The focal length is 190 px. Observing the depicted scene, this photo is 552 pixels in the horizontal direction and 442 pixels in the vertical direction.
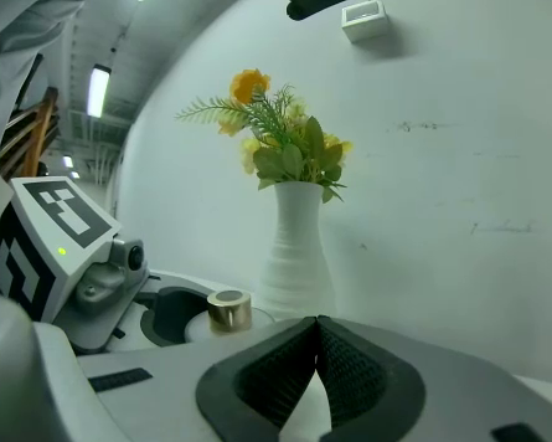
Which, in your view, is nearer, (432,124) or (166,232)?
(432,124)

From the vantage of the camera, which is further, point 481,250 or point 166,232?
point 166,232

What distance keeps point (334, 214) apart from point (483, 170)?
0.798 feet

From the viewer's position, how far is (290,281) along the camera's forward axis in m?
0.200

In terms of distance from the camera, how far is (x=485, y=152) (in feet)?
0.499

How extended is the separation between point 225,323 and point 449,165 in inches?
12.60

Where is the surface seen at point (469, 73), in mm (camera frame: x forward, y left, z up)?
(151, -297, 246)

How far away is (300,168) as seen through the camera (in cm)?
20.1

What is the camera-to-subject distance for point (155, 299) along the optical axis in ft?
0.470

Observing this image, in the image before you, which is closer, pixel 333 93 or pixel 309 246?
pixel 309 246

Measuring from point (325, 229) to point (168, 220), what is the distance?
0.756 m

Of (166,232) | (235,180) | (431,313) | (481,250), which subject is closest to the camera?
(481,250)

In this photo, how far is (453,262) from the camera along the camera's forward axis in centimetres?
18.4

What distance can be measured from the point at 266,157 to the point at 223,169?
1.206 feet

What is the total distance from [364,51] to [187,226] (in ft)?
2.371

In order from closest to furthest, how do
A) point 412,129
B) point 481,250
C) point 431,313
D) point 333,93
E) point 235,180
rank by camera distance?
point 481,250, point 431,313, point 412,129, point 333,93, point 235,180

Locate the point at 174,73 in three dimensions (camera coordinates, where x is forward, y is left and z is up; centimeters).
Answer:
(113.2, 79.5, 103.6)

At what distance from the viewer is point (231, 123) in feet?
0.598

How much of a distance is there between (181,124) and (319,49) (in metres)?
0.718

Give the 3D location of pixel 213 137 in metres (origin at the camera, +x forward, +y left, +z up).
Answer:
(0.590, 0.209, 0.267)

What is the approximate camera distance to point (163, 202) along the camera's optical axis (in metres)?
0.877

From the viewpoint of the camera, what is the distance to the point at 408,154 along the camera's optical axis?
9.01 inches

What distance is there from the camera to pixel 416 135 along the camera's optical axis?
0.723ft
